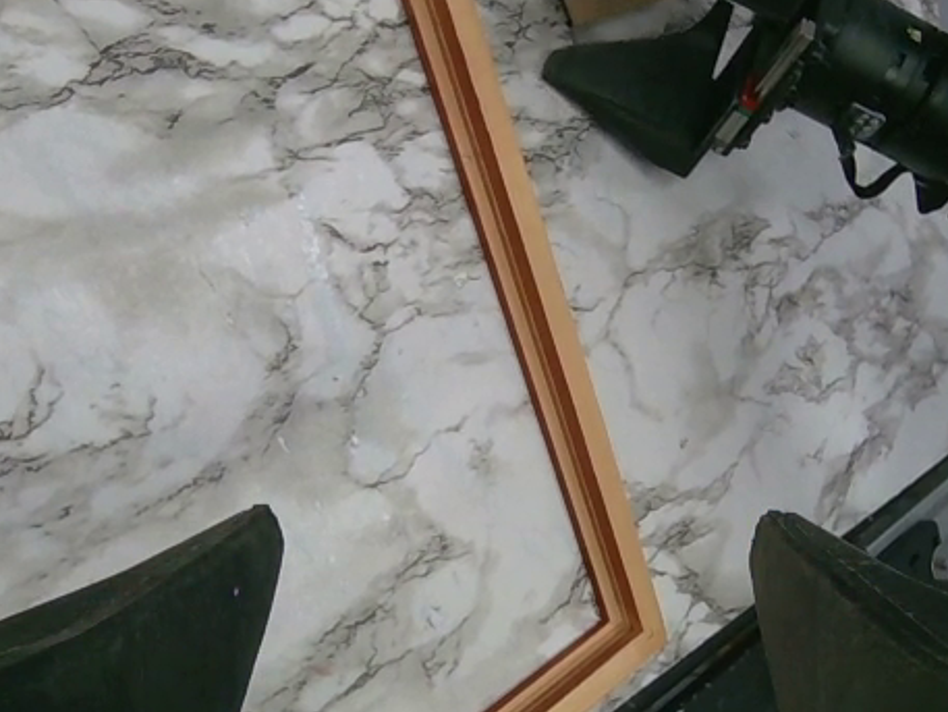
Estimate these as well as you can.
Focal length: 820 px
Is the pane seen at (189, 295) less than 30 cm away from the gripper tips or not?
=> yep
